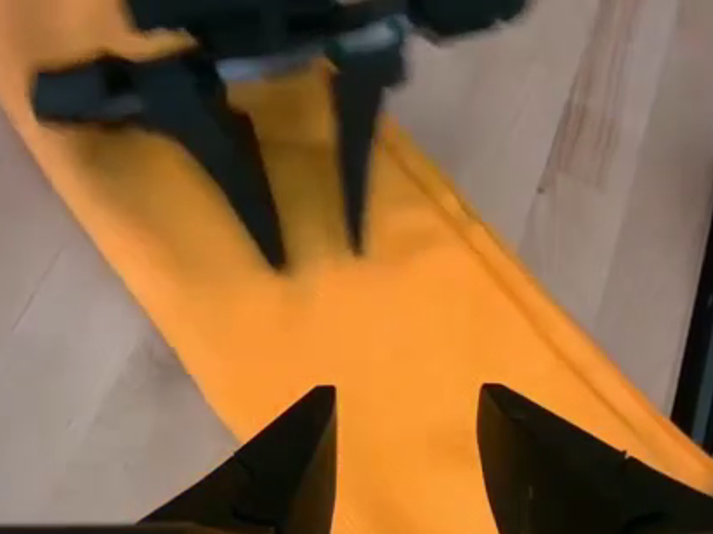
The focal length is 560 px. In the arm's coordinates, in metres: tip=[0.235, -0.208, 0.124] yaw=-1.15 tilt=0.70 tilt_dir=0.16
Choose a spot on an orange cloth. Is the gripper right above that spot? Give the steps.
Orange cloth: at (422, 319)
Where the gripper would land: (309, 462)
Offset right in the picture ≈ 0.049 m
Offset up in the picture ≈ 0.063 m
Picture right, in the arm's axes = (cos(yaw), sin(yaw)) = (cos(-1.15), sin(-1.15)) = (0.408, -0.913)
Picture up, in the arm's axes = (-sin(yaw), cos(yaw)) = (0.913, 0.408)
Move = offset right · picture right + offset up · picture up = 0.049 · (0.408, -0.913) + 0.063 · (0.913, 0.408) = (0.078, -0.019) m
Goal = tip + move = (0.235, -0.208) + (0.078, -0.019) = (0.313, -0.227) m
Distance to move = √(0.078² + (-0.019)²) = 0.080 m
Lined up (within 0.02 m)? 0.080 ≥ 0.02, so no
